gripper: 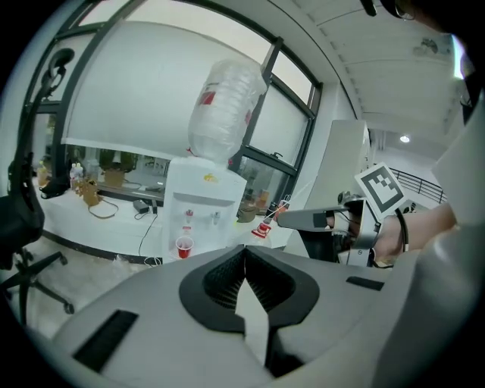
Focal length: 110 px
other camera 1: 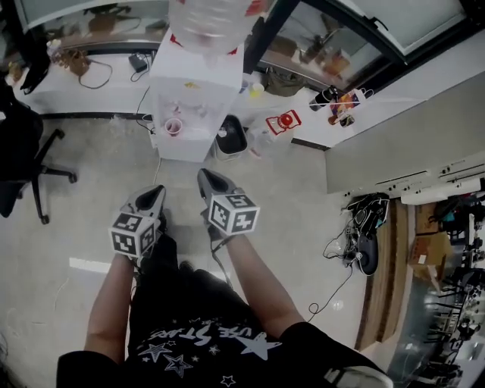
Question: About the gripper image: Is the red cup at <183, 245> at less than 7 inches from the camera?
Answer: no

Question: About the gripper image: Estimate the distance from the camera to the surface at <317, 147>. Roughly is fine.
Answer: 51 inches

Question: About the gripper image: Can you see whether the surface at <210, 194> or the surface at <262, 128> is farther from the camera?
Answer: the surface at <262, 128>

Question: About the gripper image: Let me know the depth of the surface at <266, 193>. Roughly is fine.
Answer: 60 inches

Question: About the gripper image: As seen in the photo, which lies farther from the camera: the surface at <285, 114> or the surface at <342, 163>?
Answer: the surface at <285, 114>

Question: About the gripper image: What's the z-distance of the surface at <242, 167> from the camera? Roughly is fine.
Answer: 47 inches

